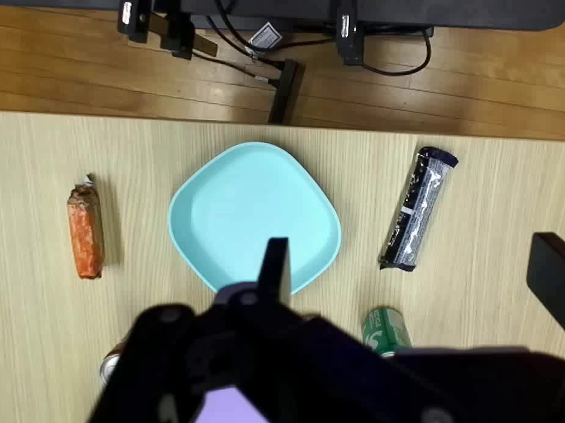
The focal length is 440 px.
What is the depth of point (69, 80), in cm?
125.6
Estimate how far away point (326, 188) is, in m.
0.543
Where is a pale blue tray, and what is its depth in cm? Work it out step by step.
Location: (250, 199)
Edges: (196, 273), (312, 179)
Apparent size = √((312 - 196)² + (273 - 179)²) = 149 px
Actual size ≈ 18.3 cm
Depth = focal length × actual size / apparent size = 440 × 18.3 / 149 = 54.0 cm
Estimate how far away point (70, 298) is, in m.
0.593
